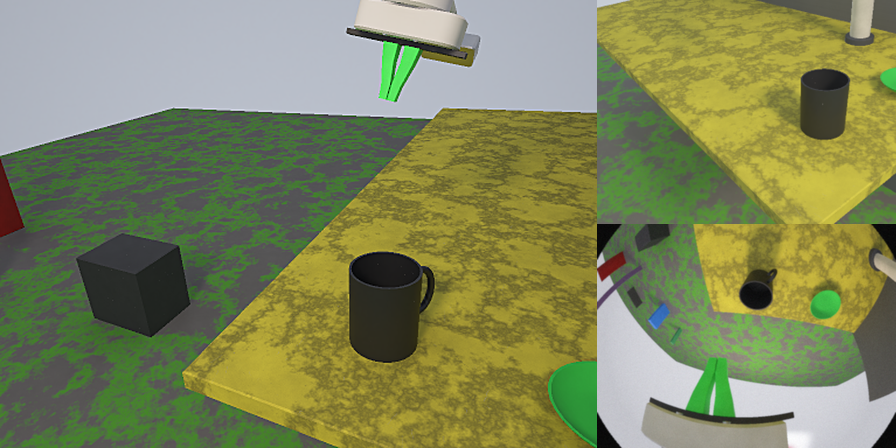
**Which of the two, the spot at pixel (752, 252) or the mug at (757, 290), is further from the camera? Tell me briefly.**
Probably the mug at (757, 290).

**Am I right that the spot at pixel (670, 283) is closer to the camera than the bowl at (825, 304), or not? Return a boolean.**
false

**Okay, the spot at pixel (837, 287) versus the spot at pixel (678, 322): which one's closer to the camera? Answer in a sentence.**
Pretty sure it's the spot at pixel (837, 287).

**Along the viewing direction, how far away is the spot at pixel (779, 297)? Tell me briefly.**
0.354 m.

